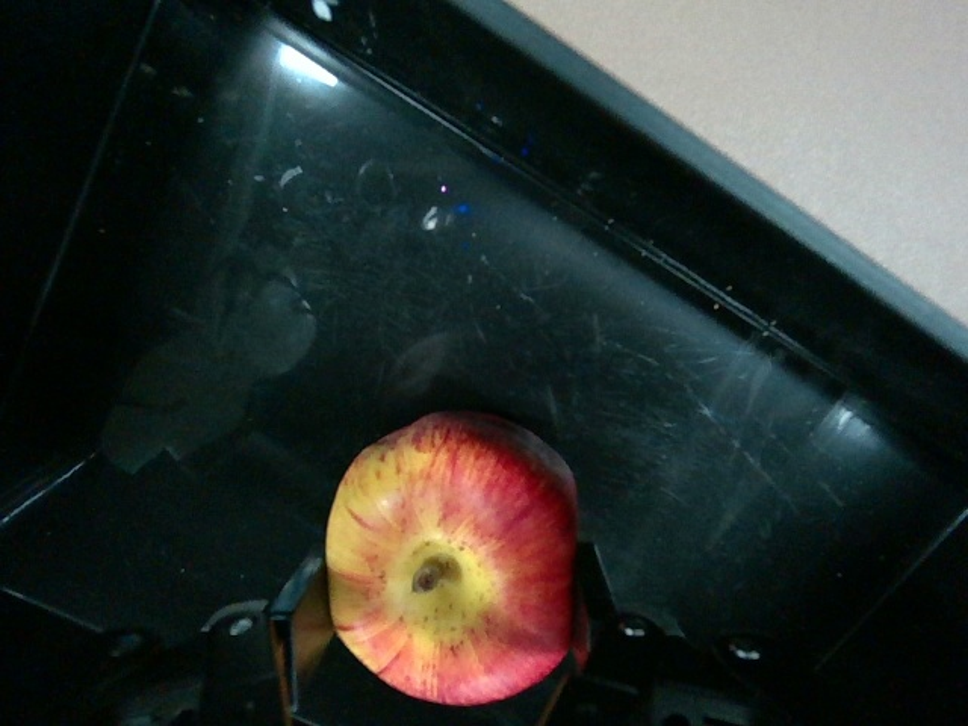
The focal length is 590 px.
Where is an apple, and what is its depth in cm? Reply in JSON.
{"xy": [451, 533], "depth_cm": 13.3}
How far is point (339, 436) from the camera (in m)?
0.194
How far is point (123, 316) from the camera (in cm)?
18.2
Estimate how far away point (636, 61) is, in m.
0.162
